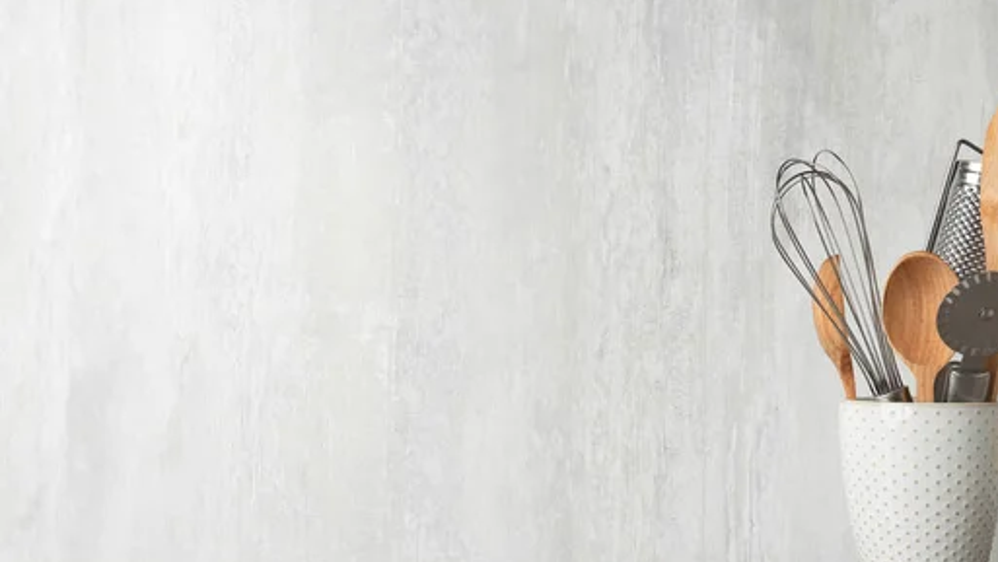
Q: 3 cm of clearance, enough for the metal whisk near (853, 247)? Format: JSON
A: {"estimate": false}
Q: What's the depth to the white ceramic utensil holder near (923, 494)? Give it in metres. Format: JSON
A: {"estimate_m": 1.186}
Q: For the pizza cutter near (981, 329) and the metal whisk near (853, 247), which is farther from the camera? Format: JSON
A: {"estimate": "metal whisk"}
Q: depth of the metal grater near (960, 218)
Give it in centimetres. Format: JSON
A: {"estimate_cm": 124.0}
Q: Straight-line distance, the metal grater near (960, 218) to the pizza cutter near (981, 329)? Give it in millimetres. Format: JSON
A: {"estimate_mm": 103}
